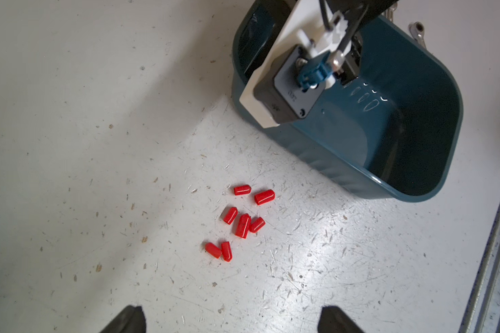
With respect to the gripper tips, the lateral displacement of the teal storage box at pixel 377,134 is 7.4 inches right.
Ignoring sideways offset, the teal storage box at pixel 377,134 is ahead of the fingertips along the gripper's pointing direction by 9.1 inches.
